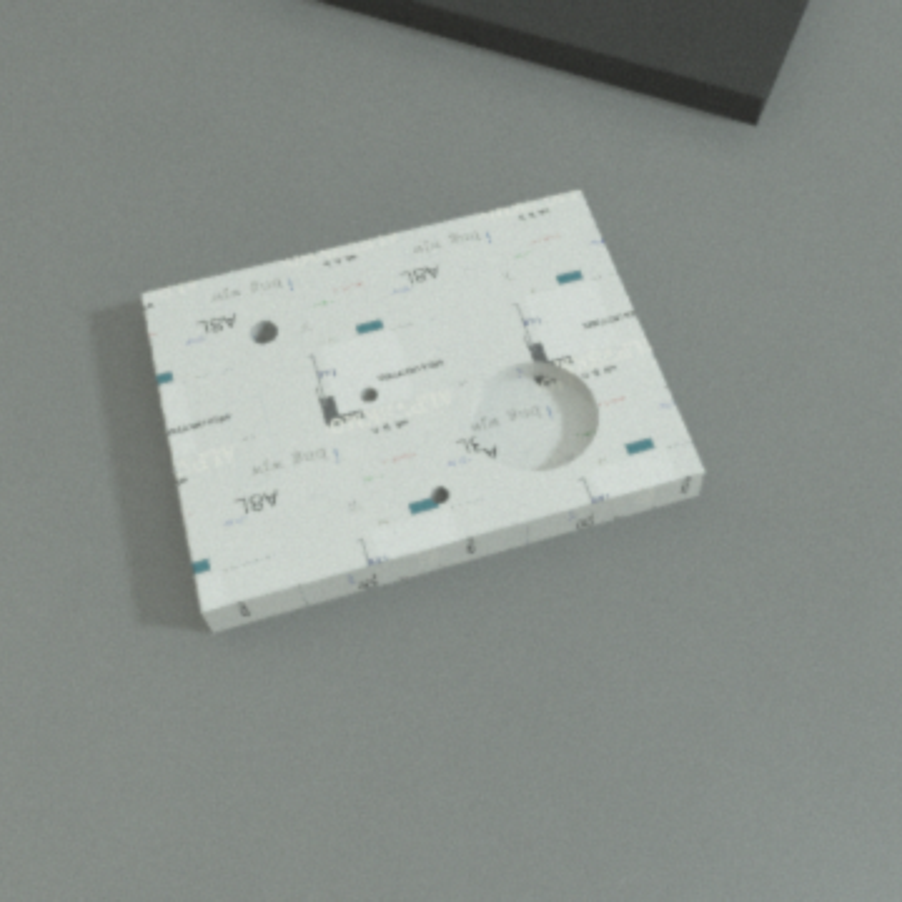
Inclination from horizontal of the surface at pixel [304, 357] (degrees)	0°
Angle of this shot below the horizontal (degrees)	60°
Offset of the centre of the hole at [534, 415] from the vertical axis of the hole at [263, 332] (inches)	3 in
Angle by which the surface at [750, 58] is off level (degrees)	0°
